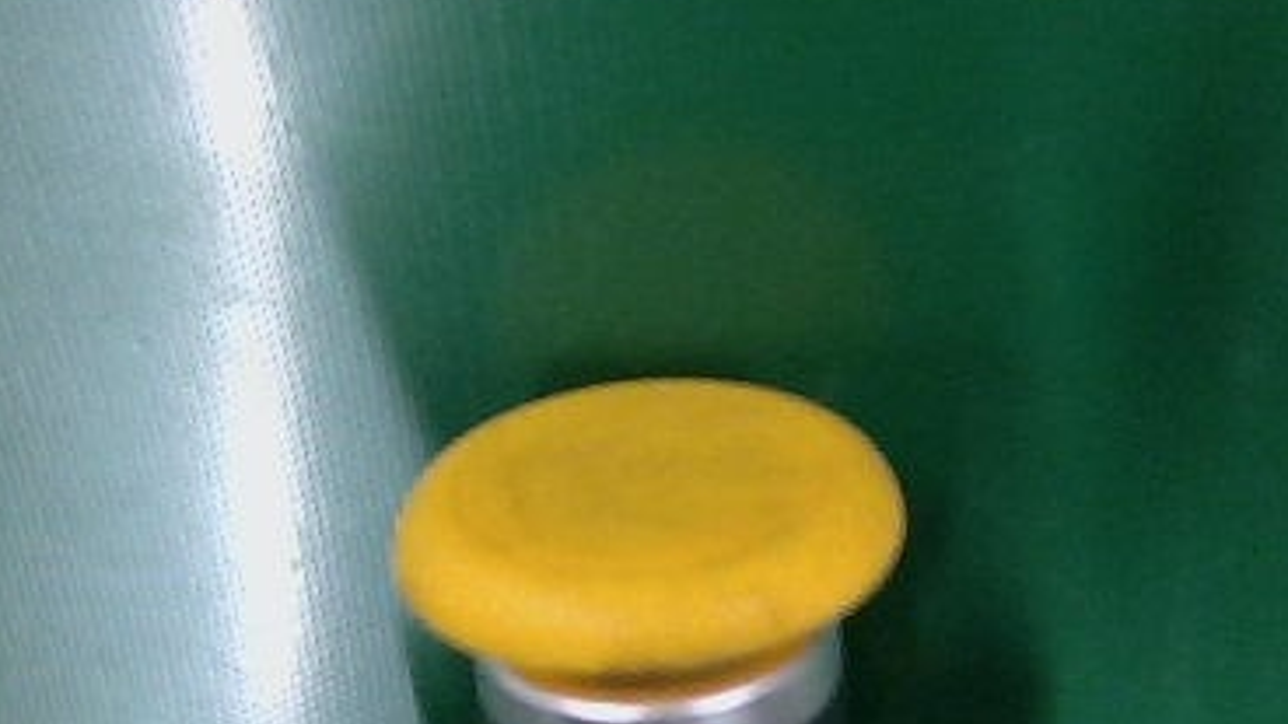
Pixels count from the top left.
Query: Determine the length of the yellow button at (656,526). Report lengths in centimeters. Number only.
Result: 4.0
